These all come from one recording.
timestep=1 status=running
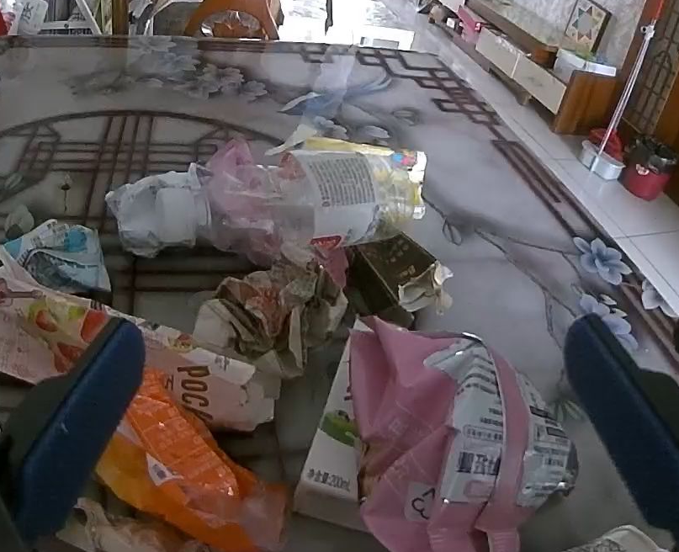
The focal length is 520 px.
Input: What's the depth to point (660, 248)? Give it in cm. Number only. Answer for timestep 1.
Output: 183.8
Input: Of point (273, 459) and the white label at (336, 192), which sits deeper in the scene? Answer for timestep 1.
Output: white label at (336, 192)
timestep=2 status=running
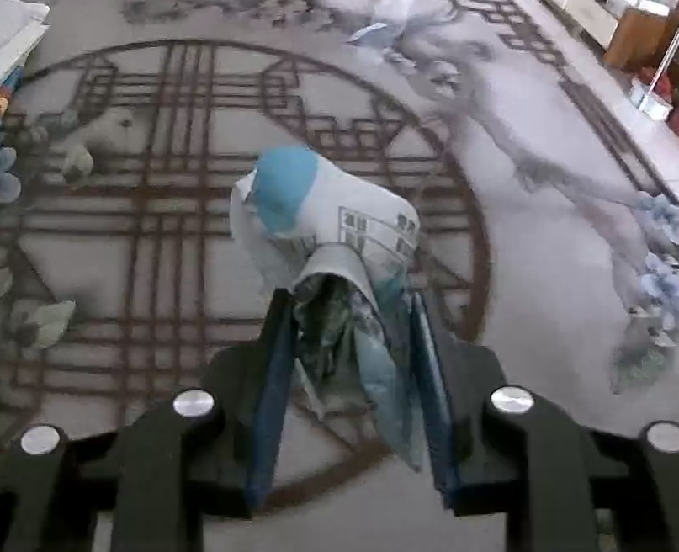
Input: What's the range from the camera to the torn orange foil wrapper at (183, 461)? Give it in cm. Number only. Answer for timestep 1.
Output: 17.4
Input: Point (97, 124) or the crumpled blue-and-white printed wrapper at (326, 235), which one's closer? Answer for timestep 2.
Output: crumpled blue-and-white printed wrapper at (326, 235)
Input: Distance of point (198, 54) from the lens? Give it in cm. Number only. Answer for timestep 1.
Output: 62.0
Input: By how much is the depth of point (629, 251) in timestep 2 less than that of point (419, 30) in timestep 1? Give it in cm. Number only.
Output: 308.9
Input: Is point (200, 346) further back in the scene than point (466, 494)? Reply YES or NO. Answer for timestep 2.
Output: YES.
